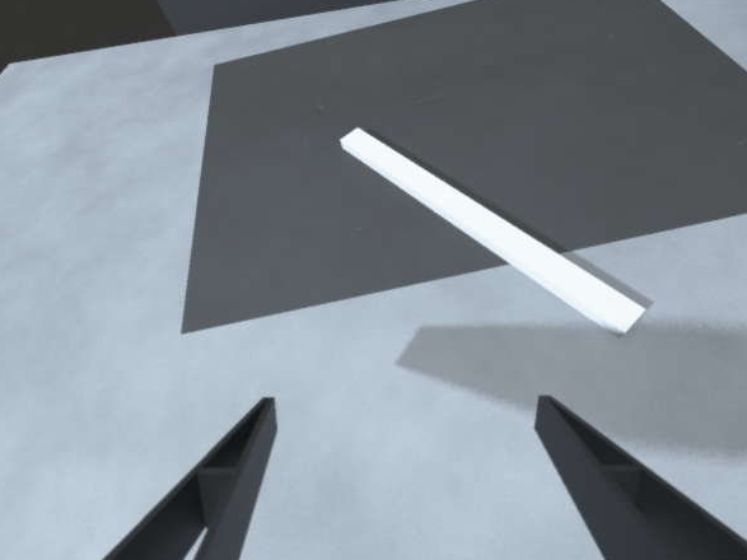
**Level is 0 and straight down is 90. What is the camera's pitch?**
~57°

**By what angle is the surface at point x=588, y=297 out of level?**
~1°

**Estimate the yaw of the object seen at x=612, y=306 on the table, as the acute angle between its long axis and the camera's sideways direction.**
~49°

